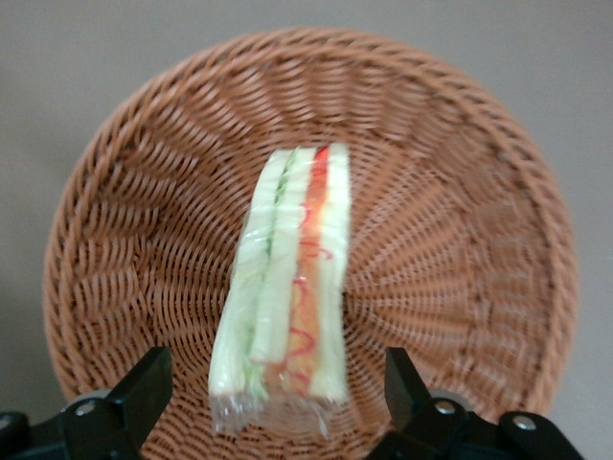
Sideways move to line up with the sandwich at (286, 288), please. Use millimetres. 3 mm to the right.
Which vertical adjustment, up or down in the camera picture, aims the jaws straight at the sandwich at (286, 288)? Up.
